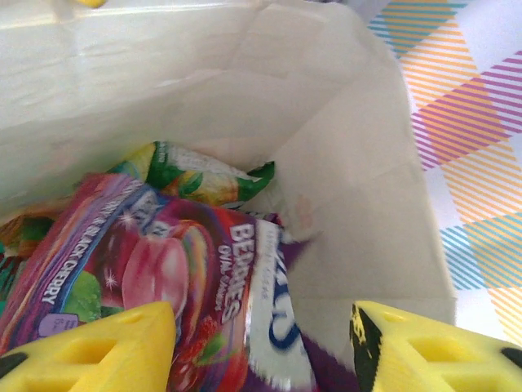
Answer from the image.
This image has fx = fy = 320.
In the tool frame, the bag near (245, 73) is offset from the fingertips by 0.8 cm to the left, 5.6 cm up and 11.3 cm forward.
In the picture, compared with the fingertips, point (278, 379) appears lower.
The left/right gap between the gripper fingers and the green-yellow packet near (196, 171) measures 4.4 cm to the left.
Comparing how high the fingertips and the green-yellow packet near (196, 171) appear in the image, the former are lower.
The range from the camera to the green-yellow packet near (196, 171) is 22.1 cm.
